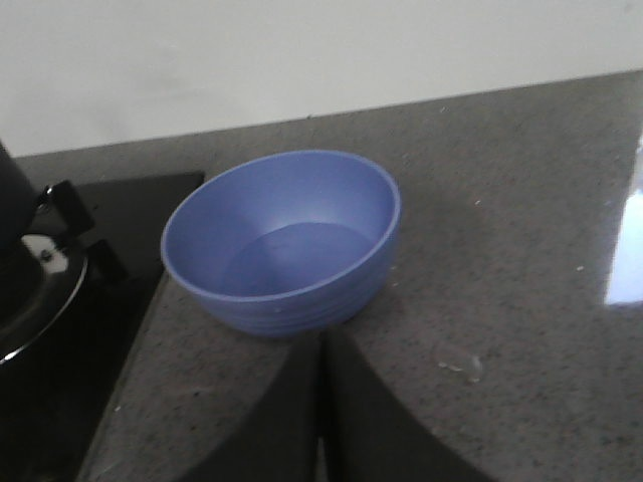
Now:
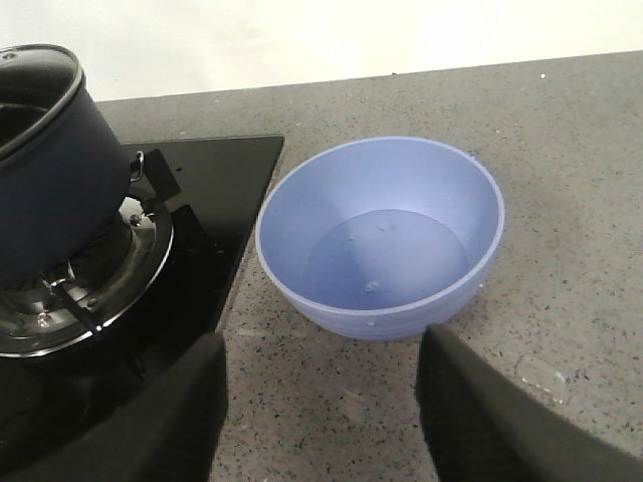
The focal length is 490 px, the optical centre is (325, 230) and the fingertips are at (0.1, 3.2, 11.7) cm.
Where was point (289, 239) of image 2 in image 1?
[201, 250]
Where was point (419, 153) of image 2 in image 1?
[324, 164]
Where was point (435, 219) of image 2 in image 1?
[346, 226]
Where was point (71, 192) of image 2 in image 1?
out of view
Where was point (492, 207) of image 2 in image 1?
[388, 197]
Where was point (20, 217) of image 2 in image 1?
out of view
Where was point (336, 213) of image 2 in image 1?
[252, 228]
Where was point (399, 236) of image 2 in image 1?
[314, 244]
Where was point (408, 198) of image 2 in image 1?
[320, 209]
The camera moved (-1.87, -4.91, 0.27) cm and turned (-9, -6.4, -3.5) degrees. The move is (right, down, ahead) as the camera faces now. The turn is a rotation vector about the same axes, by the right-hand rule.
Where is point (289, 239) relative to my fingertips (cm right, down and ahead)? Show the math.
In image 1: (201, 250)
Lens distortion: small
With the camera's turn undone = (201, 250) rotated by (9, 6.4, 3.5) degrees = (259, 167)
Parallax in y = 167 - 239 = -72 px
Pixels from centre = 167 - 230 = -63 px
Depth = (focal length * move down - pixels from centre * move ahead) / parallax = (490 * (-4.91) - (-63) * 0.27) / (-72) = (-2405.9 - (-17.01)) / (-72) = -2388.89 / (-72) = 33.2 cm
Right of the camera = (x - centre x) * depth / focal length = (289 - 325) * 33.2 / 490 = -2.4 cm
Down from the camera = (y - centre y) * depth / focal length = (239 - 230) * 33.2 / 490 = 0.6 cm
From the fingertips = (right, down, depth) - fingertips = (-2.4, 0.6, 33.2) - (0.1, 3.2, 11.7) = (-2.5, -2.6, 21.5) cm
Between the fingers? no
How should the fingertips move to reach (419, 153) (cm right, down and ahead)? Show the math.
In image 1: (324, 164)
Lens distortion: small
With the camera's turn undone = (324, 164) rotated by (9, 6.4, 3.5) degrees = (387, 84)
Parallax in y = 84 - 153 = -69 px
Pixels from centre = 84 - 230 = -146 px
Depth = (focal length * move down - pixels from centre * move ahead) / parallax = (490 * (-4.91) - (-146) * 0.27) / (-69) = (-2405.9 - (-39.42)) / (-69) = -2366.48 / (-69) = 34.3 cm
Right of the camera = (x - centre x) * depth / focal length = (419 - 325) * 34.3 / 490 = 6.6 cm
Down from the camera = (y - centre y) * depth / focal length = (153 - 230) * 34.3 / 490 = -5.4 cm
From the fingertips = (right, down, depth) - fingertips = (6.6, -5.4, 34.3) - (0.1, 3.2, 11.7) = (6.5, -8.6, 22.6) cm
Between the fingers? no
